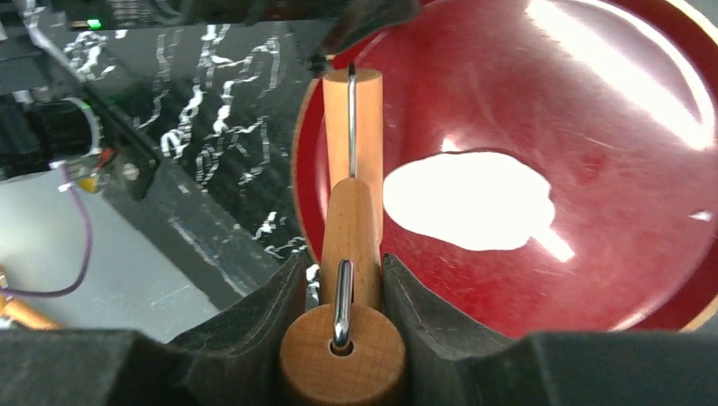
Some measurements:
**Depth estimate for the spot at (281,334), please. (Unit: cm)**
Somewhere near 7.3 centimeters.

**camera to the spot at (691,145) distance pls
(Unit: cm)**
I'd say 24.0 centimeters.

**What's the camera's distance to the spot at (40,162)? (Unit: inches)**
Around 14.3 inches.

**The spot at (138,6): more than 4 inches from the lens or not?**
yes

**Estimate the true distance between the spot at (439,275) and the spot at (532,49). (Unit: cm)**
Around 18.3 centimeters, point to point.

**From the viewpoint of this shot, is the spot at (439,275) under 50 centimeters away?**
yes

